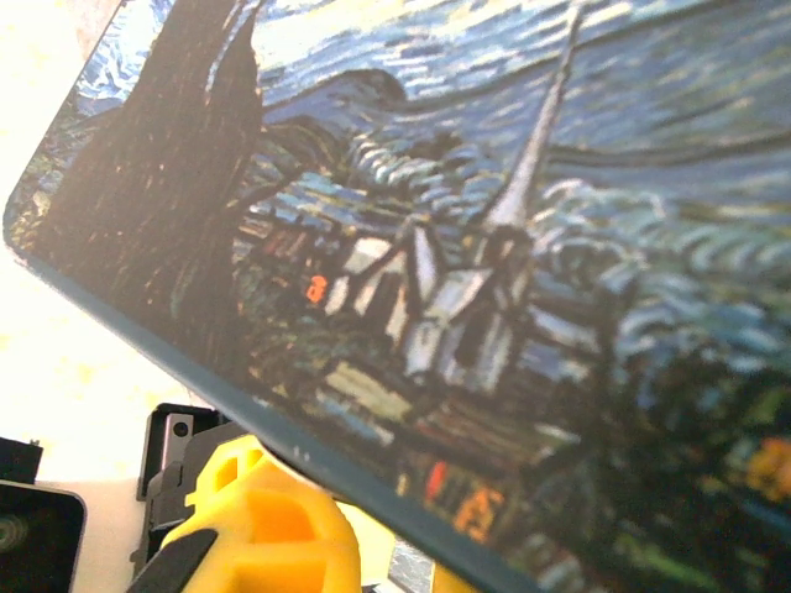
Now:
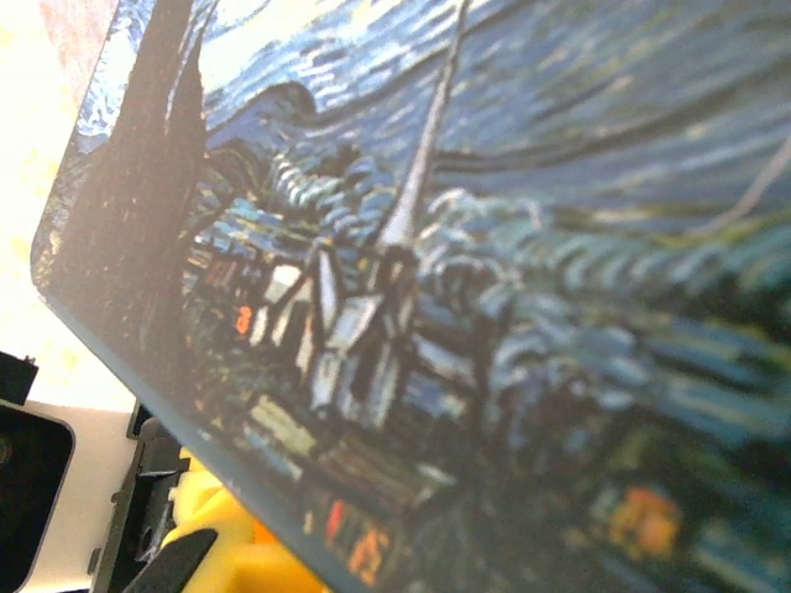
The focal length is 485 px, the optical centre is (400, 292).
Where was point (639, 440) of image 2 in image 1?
moved
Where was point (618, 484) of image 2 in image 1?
moved
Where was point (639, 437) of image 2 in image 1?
moved
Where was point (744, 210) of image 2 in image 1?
out of view
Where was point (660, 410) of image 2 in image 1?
moved
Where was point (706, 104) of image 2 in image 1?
out of view
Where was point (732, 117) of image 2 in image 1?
out of view
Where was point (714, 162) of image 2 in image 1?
out of view
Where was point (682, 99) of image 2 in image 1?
out of view
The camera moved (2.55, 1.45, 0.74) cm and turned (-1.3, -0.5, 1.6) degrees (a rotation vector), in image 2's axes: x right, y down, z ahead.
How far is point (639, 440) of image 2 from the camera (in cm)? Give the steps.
Same point in image 1: it moved, so can't triangulate
Estimated depth ≈ 4.9 cm
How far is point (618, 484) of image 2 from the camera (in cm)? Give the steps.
Same point in image 1: it moved, so can't triangulate
Estimated depth ≈ 4.9 cm
